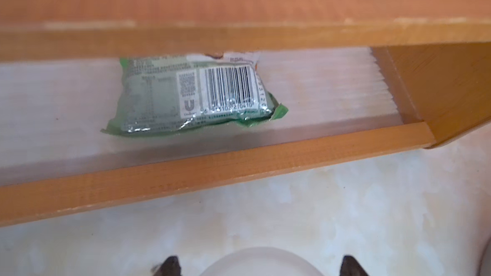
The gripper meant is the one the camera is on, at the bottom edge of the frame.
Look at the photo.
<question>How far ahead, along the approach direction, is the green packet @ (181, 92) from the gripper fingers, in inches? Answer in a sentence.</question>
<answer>Looking down the gripper's axis, the fingertips are behind the green packet @ (181, 92) by 4.4 inches.</answer>
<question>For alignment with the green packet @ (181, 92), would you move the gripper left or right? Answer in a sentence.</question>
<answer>In this image, the green packet @ (181, 92) sits on the gripper's left.</answer>
